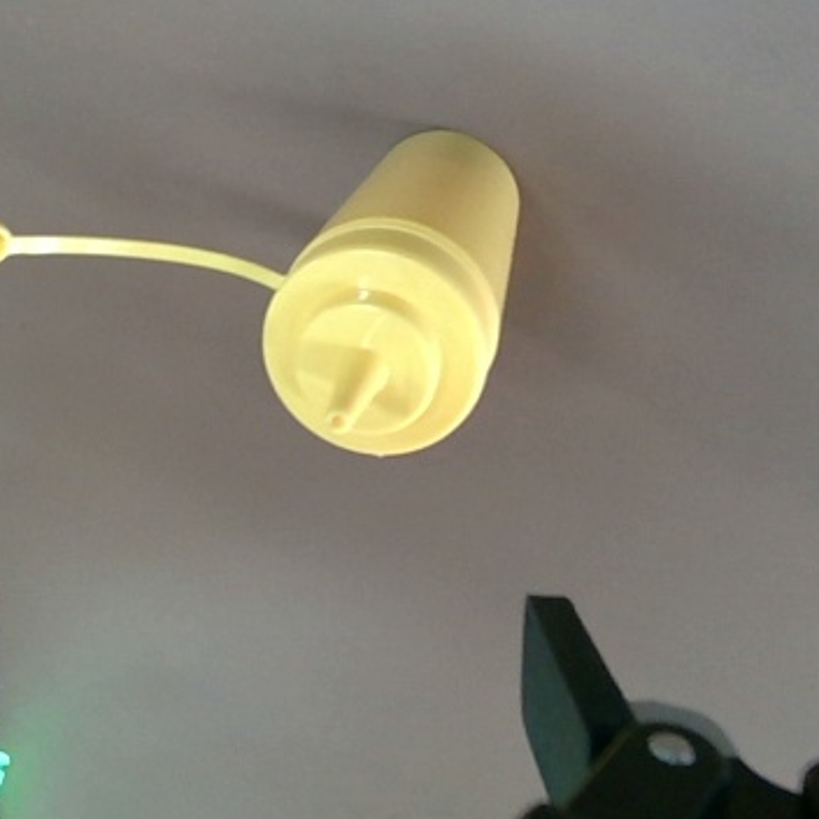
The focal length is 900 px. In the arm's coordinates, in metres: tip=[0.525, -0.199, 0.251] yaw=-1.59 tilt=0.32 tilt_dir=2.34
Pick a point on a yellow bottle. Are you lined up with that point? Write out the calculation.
Yellow bottle: pixel (385, 315)
Spot straight below the gripper: (344, 429)
Offset right in the image ≈ 0.008 m
Offset up in the image ≈ 0.028 m
Image right, in the arm's axes = (cos(yaw), sin(yaw)) = (cos(-1.59), sin(-1.59)) = (-0.019, -1.000)
Image up, in the arm's axes = (-sin(yaw), cos(yaw)) = (1.000, -0.019)
Move = offset right × image right + offset up × image up = 0.008 × (-0.019, -1.000) + 0.028 × (1.000, -0.019) = (0.028, -0.009) m
Target = tip + move = (0.525, -0.199) + (0.028, -0.009) = (0.553, -0.208) m
Distance to move = √(0.028² + (-0.009)²) = 0.029 m
Lined up (within 0.02 m)? 0.029 ≥ 0.02, so no
